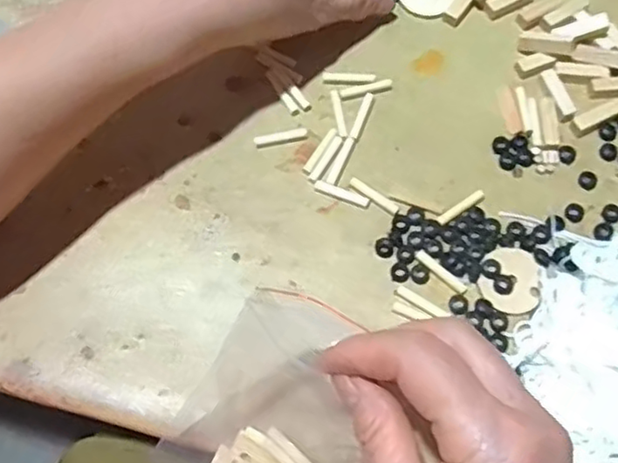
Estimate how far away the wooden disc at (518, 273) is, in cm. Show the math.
Opposite edges: (509, 248), (509, 315)
Real span ≈ 3.4 cm
Apparent span = 315 − 248 = 67 px
Focal length ≈ 660 px
Depth = focal length × real span ÷ apparent span = 660 × 3.4 ÷ 67 = 33.5 cm
